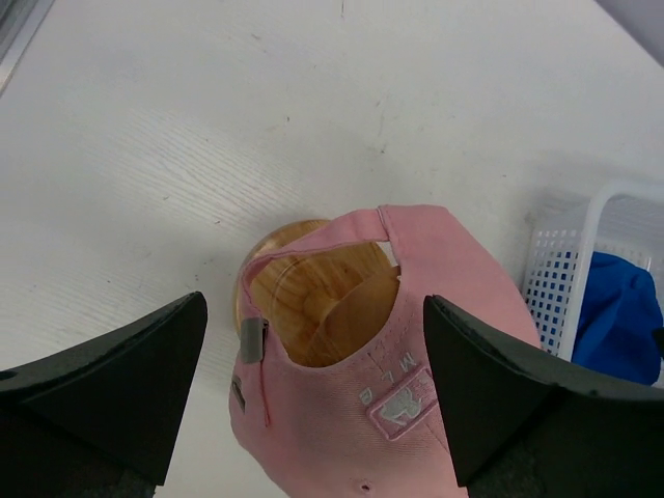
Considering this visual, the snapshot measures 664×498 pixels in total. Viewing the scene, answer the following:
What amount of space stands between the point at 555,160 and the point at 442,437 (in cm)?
40.7

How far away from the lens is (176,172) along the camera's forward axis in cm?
34.1

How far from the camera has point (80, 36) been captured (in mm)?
312

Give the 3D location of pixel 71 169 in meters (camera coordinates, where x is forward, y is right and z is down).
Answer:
(0.318, -0.204, -0.066)

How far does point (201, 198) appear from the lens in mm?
348

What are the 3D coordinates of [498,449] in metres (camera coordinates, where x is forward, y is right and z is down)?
(0.083, 0.035, 0.040)

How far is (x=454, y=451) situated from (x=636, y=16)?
1.872 ft

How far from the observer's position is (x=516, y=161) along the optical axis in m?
0.442

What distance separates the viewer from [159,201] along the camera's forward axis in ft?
1.111

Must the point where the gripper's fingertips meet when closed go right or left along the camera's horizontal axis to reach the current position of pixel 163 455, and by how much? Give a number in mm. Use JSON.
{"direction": "left", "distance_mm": 41}

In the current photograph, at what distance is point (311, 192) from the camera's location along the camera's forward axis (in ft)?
1.238

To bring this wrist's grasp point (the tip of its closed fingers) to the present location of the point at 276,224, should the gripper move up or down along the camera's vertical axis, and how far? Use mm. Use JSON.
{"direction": "up", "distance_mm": 43}

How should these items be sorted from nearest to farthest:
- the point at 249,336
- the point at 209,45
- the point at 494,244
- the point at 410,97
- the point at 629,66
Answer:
the point at 249,336 < the point at 209,45 < the point at 410,97 < the point at 494,244 < the point at 629,66

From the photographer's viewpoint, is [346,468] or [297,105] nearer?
[346,468]

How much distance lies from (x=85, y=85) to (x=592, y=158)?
0.525 metres

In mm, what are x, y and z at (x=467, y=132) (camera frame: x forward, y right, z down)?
(421, 143, -126)

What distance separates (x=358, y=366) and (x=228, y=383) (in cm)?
24.5

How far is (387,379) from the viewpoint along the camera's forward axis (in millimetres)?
157

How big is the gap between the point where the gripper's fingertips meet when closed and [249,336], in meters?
0.059

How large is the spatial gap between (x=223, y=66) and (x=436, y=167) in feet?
0.728

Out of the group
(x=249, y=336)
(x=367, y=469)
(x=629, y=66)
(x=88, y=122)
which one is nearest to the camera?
(x=367, y=469)

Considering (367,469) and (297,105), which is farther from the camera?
(297,105)

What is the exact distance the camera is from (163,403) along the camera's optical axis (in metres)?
0.111

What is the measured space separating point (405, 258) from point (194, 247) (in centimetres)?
23.0

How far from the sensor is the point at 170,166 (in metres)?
0.339

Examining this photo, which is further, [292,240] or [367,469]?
[292,240]

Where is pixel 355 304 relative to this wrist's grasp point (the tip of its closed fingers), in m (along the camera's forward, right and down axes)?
(0.019, 0.015, 0.004)
